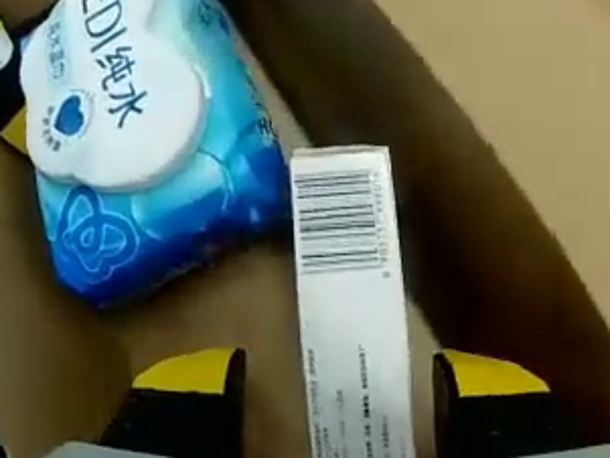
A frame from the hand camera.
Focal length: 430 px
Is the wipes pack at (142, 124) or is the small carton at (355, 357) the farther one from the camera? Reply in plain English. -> The farther one is the wipes pack.
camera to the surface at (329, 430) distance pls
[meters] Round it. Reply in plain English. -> 0.10 m or so.
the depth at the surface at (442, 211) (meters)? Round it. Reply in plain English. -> Roughly 0.12 m.
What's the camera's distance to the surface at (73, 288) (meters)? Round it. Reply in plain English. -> I'd estimate 0.14 m.
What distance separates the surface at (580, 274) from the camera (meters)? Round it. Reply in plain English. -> The depth is 0.08 m.
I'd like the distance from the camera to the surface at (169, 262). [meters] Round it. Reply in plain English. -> The surface at (169, 262) sits about 0.15 m away.
